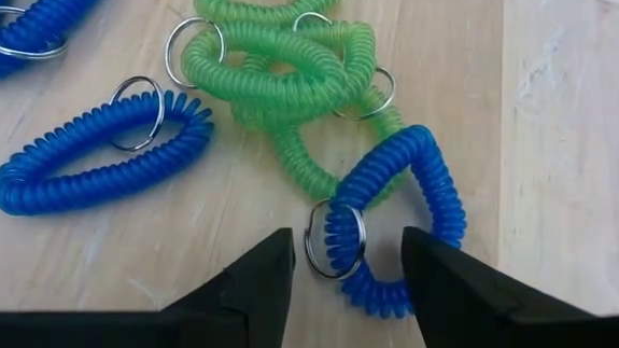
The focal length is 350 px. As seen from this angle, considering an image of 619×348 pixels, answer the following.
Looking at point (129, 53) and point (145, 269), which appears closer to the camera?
point (145, 269)

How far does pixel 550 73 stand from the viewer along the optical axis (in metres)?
0.14

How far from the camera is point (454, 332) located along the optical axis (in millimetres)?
71

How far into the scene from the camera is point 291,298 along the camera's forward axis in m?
0.10

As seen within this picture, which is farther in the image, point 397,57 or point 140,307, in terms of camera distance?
point 397,57

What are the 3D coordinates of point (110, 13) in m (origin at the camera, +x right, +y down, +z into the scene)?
(-0.073, -0.058, 0.127)

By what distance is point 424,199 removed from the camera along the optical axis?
0.12 m

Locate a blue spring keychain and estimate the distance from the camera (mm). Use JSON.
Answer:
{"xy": [396, 219], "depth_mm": 117}

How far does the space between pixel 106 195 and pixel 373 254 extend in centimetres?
8.5

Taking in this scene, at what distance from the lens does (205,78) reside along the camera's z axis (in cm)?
10.9

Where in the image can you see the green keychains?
[286, 73]

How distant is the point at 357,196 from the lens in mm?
105

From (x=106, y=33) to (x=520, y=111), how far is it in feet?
0.52

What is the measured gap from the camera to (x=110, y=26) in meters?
0.13

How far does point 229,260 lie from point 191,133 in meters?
0.04

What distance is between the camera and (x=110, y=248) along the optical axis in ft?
0.34

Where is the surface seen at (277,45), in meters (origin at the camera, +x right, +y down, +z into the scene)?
(-0.010, -0.041, 0.111)
